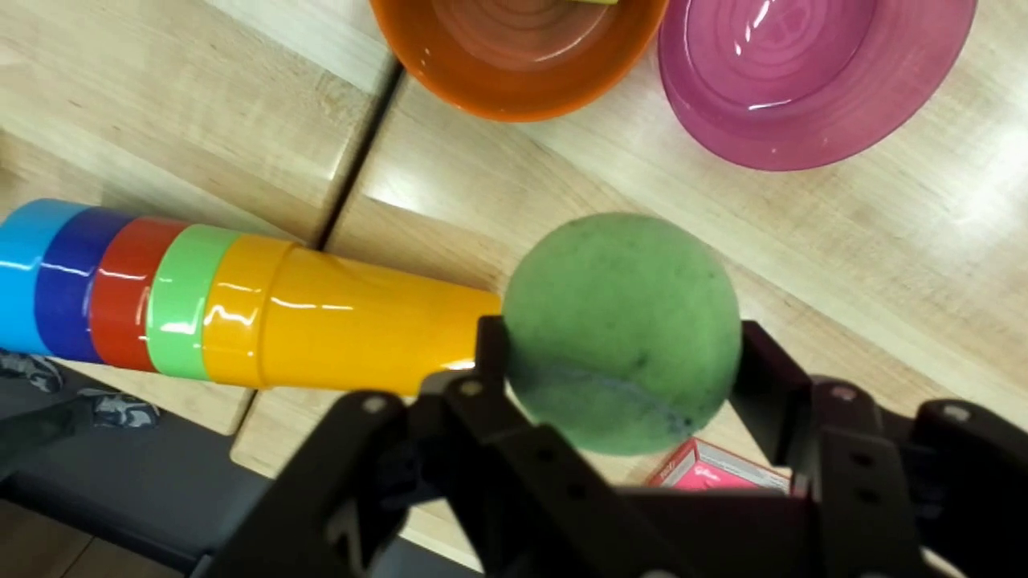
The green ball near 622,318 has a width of 55 mm.
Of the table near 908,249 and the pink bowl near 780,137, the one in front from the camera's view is the pink bowl.
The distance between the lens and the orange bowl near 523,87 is 268 mm.
